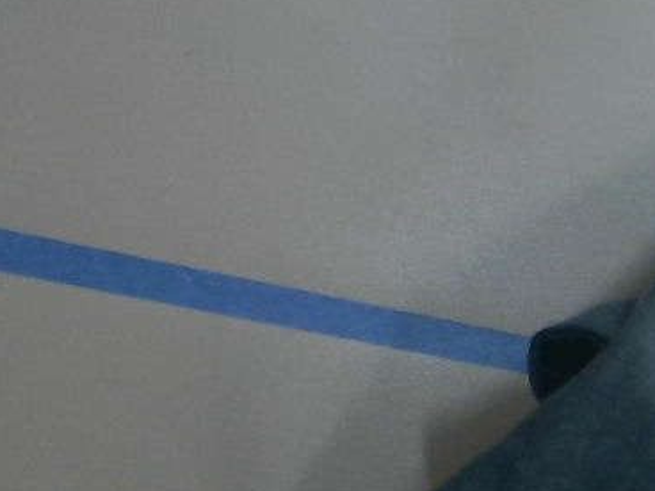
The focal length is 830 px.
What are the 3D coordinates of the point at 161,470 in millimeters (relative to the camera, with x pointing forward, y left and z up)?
(174, 36, -49)

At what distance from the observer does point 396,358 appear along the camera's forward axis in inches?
7.98

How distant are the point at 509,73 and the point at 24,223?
0.15 meters

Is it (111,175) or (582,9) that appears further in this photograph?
(582,9)

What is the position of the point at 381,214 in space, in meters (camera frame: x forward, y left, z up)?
(0.218, -0.014, 0.008)

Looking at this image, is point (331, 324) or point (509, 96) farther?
point (509, 96)

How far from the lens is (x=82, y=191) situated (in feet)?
0.63

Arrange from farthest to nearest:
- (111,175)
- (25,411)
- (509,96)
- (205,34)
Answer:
(509,96) > (205,34) > (111,175) > (25,411)

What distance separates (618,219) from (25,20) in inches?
6.64

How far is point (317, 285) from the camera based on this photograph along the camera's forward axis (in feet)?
0.67

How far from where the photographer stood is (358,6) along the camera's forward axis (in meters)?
0.24

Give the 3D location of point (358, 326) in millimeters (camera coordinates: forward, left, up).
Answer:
(203, -8, -20)

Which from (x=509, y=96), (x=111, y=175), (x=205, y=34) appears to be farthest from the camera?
(x=509, y=96)

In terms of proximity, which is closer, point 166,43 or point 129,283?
point 129,283

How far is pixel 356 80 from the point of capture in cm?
23.2

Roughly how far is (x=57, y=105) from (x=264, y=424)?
0.298 ft

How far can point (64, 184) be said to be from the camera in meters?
0.19

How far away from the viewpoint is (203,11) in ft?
0.73

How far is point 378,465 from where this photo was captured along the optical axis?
0.624 ft

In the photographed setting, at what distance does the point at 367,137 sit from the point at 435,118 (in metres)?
0.02

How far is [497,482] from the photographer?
0.20 m

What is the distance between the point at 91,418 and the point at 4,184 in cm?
5.8

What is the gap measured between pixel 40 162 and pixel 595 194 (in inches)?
6.01
